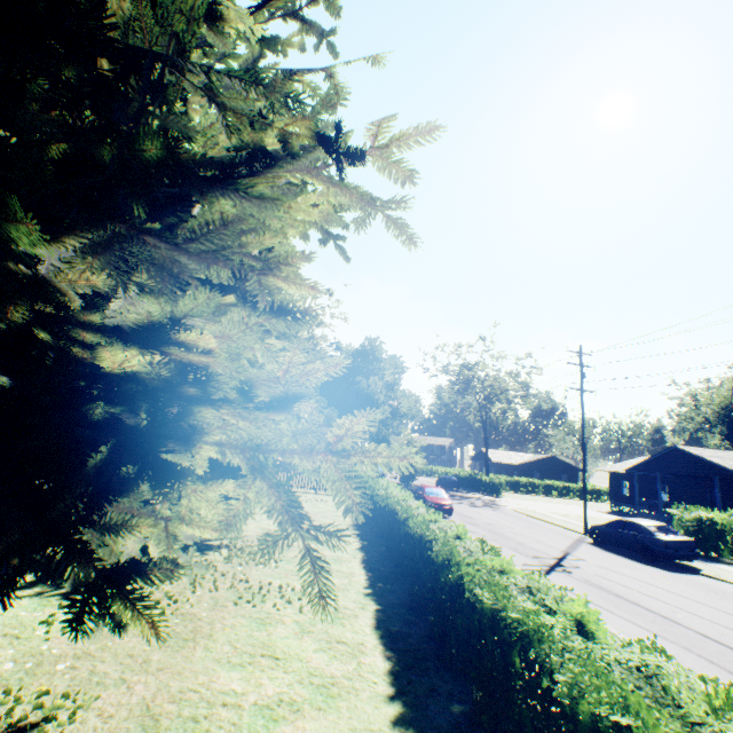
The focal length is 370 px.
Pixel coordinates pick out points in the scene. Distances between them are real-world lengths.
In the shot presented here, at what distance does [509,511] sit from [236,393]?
3257cm

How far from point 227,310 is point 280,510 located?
127 inches

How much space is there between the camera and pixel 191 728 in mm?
4301

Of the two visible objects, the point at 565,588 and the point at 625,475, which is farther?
the point at 625,475

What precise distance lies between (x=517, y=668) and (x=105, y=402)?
5246mm

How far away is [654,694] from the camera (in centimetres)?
309

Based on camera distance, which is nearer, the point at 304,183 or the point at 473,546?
the point at 304,183

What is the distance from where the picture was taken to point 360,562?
1154 cm

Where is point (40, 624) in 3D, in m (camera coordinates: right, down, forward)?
(-5.44, 4.31, 6.12)

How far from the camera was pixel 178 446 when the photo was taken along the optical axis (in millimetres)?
3098

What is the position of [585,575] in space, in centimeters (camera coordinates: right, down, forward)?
(778, 741, 1300)

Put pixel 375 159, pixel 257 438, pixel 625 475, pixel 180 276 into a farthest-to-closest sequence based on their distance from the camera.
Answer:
pixel 625 475 > pixel 375 159 > pixel 180 276 > pixel 257 438

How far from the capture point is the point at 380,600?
872 cm

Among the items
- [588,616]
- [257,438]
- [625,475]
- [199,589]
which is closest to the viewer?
[257,438]

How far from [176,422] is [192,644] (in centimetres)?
521

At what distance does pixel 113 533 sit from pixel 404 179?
405 centimetres

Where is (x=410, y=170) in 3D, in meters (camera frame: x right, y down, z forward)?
(0.46, -2.05, 3.83)

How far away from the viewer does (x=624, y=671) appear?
10.8ft

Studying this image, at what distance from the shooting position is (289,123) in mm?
3117

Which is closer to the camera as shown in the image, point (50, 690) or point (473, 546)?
point (50, 690)

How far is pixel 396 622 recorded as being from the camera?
25.1 feet

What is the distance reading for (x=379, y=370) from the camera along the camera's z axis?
77500mm

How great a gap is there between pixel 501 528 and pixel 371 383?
167ft
